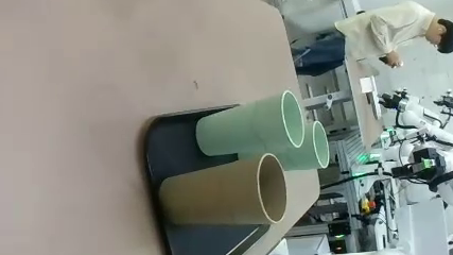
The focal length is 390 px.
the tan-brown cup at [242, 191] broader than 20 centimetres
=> No.
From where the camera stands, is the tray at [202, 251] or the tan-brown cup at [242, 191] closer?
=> The tan-brown cup sits closer.
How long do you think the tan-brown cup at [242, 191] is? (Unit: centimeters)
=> About 16.6 centimetres, I think.
